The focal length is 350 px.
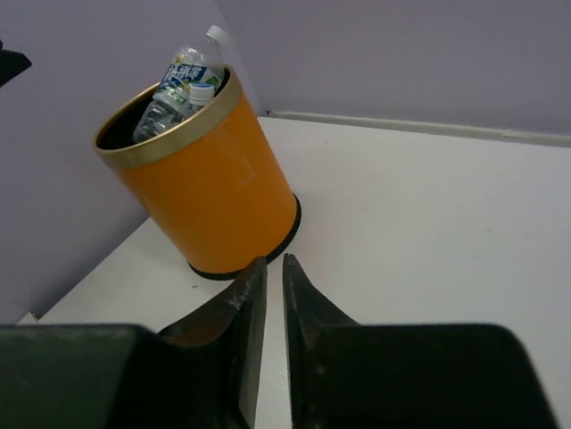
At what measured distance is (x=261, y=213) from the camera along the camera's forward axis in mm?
528

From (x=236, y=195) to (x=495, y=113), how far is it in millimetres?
471

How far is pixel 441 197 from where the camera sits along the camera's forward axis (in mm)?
536

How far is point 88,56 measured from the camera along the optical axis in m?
0.661

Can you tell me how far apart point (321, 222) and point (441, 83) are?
0.335 metres

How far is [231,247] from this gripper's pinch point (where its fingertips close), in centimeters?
39.3

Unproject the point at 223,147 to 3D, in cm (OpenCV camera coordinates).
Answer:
(-8.1, -8.8, 45.0)

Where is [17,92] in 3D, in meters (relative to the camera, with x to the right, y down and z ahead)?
(-0.464, -0.214, 0.599)

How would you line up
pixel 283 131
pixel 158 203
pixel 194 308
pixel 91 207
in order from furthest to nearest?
pixel 283 131 → pixel 91 207 → pixel 158 203 → pixel 194 308

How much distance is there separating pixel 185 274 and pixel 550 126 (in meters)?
0.656

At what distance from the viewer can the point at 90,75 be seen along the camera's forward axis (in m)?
0.671

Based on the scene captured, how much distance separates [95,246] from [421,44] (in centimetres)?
75.7

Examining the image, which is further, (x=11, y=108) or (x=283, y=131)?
(x=283, y=131)

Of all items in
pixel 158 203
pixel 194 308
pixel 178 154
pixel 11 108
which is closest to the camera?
pixel 194 308

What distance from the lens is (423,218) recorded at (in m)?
0.520

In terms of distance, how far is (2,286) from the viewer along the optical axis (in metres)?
0.656

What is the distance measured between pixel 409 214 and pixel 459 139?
0.634ft

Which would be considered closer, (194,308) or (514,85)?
(194,308)

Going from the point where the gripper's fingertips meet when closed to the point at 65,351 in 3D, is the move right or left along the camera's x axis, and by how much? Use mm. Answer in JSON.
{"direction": "left", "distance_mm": 17}

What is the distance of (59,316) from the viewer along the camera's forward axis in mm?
662

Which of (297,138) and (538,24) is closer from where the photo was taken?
(538,24)

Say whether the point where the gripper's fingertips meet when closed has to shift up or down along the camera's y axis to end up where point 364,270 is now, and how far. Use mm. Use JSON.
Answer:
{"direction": "down", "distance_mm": 55}

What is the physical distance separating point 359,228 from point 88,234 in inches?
22.27

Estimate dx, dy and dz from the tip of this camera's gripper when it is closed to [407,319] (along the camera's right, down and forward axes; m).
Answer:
(0.149, 0.104, 0.273)

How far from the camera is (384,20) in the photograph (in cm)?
61.1

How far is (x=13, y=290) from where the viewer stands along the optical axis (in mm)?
670

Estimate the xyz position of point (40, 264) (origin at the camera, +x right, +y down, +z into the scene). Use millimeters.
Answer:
(-490, 95, 692)
